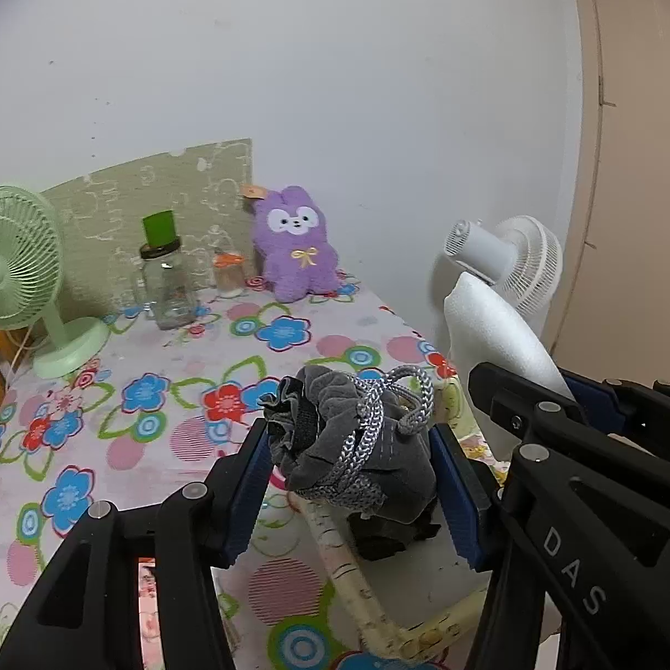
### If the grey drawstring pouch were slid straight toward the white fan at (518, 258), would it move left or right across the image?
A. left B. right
B

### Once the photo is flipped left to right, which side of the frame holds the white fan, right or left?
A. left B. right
A

